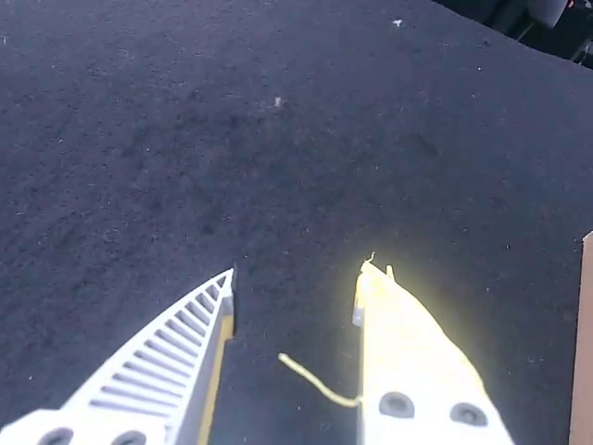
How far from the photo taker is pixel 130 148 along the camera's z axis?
0.853 ft

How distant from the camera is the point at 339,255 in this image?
0.240 m

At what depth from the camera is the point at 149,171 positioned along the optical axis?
0.831ft

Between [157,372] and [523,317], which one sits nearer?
[157,372]

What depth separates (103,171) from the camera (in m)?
0.249

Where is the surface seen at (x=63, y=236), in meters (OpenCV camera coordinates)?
(-0.118, 0.010, 0.225)

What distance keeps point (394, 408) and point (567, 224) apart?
0.873ft

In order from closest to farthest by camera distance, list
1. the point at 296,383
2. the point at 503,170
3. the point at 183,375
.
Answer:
the point at 183,375 → the point at 296,383 → the point at 503,170

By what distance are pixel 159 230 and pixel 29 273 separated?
6.6cm

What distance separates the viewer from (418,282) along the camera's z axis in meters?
0.240

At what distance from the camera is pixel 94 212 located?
234 millimetres

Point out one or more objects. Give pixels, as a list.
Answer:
- box (586, 344)

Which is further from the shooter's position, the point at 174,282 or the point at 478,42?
the point at 478,42

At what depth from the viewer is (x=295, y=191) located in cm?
26.0

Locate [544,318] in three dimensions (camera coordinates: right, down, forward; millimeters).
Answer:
(148, 58, 243)

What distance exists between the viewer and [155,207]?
24.0cm
